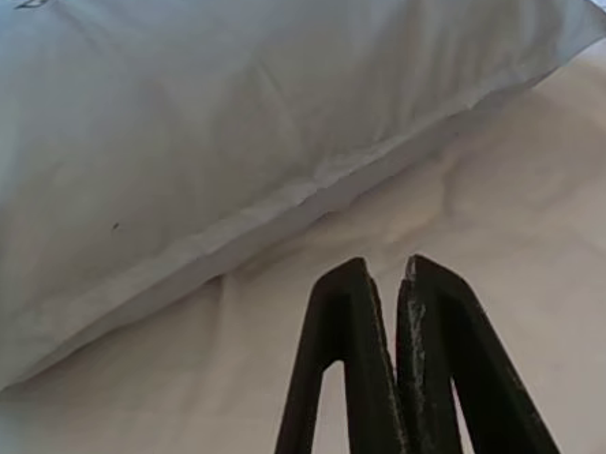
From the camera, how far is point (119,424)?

Close to 489 mm.

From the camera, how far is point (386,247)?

Close to 612 mm.

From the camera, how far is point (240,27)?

Close to 538 mm.

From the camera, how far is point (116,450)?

Close to 476 mm.

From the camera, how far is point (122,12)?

Close to 539 mm.

